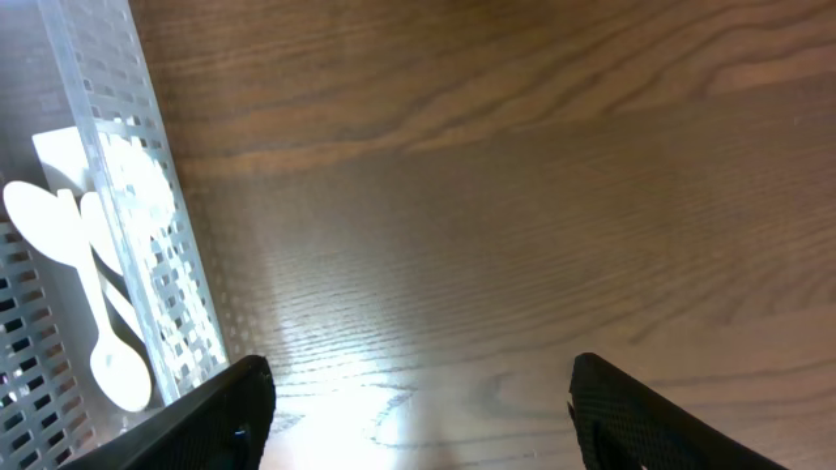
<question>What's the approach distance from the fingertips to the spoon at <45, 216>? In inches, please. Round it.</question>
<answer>7 in</answer>
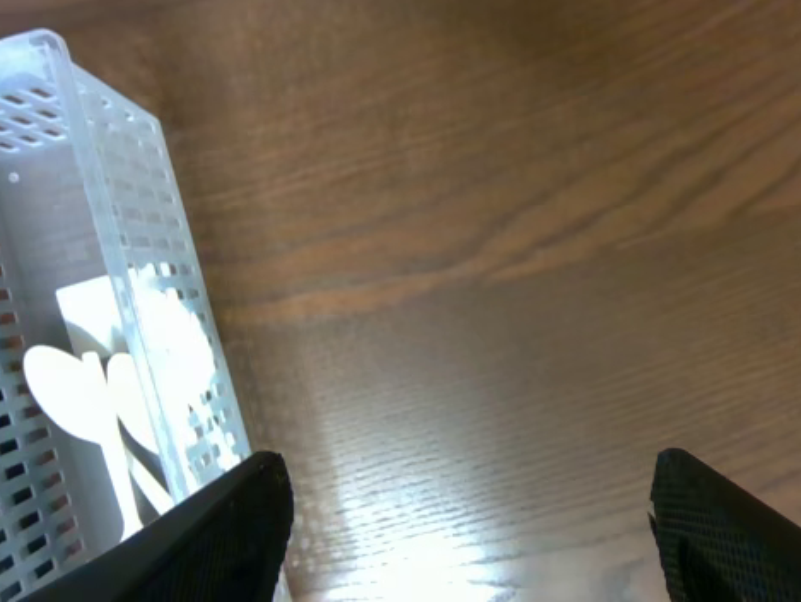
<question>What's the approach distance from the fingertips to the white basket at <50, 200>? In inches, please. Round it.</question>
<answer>9 in</answer>
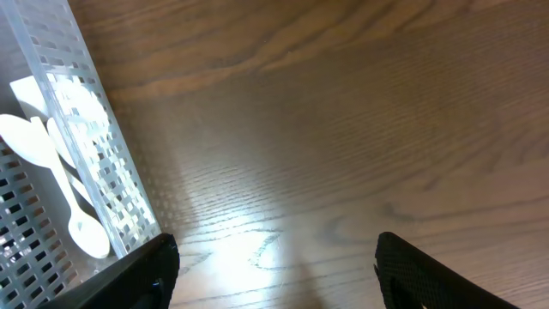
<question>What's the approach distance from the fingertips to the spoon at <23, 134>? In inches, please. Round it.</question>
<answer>7 in</answer>
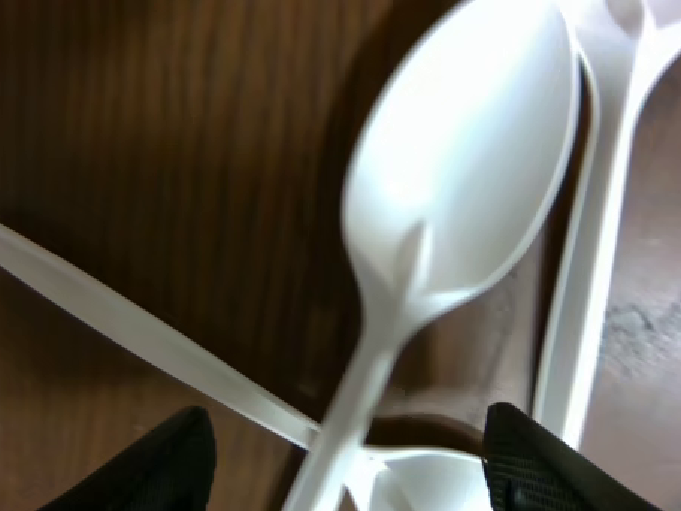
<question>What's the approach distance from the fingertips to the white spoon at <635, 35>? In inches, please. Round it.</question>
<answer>1 in</answer>
